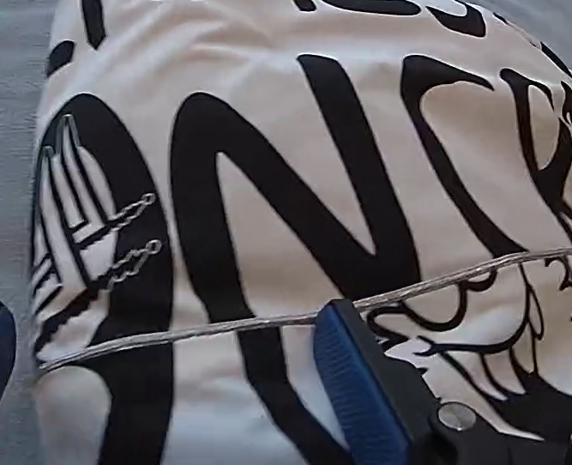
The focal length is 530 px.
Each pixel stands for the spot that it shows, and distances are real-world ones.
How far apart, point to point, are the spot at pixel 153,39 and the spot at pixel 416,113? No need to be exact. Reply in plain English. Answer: Roughly 9 cm in a straight line.
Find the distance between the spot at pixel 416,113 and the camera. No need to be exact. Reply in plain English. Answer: I'd say 17 cm.
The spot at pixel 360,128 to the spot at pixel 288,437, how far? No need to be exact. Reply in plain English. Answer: That's roughly 9 cm.
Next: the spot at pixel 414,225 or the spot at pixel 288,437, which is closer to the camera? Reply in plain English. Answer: The spot at pixel 288,437 is closer to the camera.
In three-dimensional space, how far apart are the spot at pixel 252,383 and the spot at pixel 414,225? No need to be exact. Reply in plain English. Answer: Estimated: 7 cm.
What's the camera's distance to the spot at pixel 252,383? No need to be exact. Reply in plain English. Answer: The depth is 11 cm.
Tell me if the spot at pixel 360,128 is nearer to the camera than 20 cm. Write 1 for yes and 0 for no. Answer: 1
